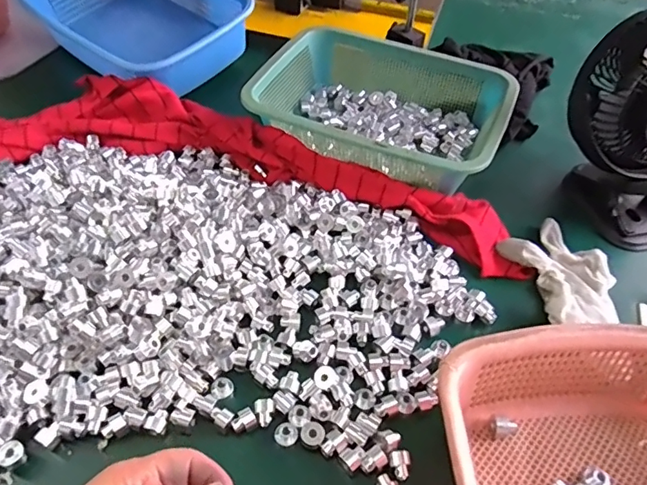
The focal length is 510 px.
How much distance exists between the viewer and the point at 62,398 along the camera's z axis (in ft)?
1.221

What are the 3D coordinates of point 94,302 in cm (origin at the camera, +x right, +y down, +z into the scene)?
(-18.4, 4.8, 40.9)

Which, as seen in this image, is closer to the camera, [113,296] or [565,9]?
[113,296]

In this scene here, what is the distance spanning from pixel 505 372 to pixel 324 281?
172mm

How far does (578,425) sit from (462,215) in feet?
0.693

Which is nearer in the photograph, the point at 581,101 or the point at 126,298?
the point at 126,298

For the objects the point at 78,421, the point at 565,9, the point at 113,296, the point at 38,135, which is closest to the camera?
the point at 78,421

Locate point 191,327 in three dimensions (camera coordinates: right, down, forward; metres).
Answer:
(-0.105, 0.067, 0.405)

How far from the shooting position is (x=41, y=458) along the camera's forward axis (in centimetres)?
36.1

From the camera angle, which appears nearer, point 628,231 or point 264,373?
point 264,373

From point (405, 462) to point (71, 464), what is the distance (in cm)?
23.7

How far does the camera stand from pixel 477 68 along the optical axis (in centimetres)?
59.6

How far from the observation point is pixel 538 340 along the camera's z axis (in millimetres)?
360

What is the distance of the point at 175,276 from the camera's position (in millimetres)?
437

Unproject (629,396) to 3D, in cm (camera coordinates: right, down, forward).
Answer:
(24.2, 12.2, 40.4)

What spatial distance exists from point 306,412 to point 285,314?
0.086 meters

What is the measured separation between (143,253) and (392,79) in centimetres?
38.5

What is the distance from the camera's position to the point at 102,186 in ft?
1.635

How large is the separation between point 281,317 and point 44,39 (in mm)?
566

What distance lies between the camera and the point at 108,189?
495 mm

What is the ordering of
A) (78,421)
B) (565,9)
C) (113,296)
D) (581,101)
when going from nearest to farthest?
(78,421) < (113,296) < (581,101) < (565,9)

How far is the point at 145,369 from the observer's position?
0.396m

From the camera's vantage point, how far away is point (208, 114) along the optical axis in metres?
0.577
